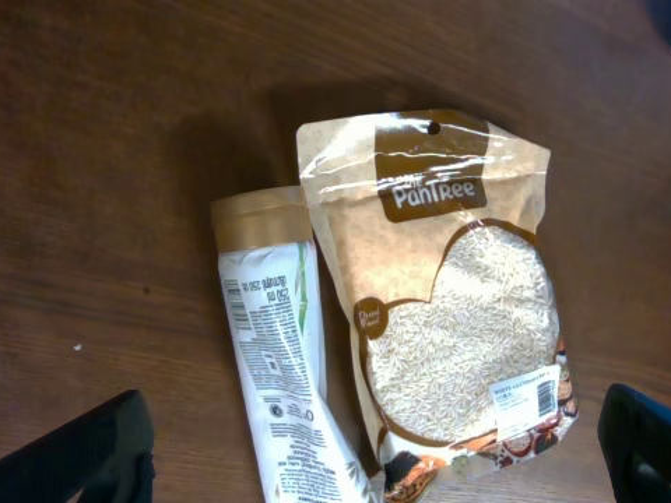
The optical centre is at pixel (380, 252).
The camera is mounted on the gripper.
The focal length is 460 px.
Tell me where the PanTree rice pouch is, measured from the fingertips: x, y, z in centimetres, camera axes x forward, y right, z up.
(17.9, 4.3, 0.0)
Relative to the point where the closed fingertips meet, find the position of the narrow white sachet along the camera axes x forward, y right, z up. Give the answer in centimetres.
(12.3, -5.0, -2.0)
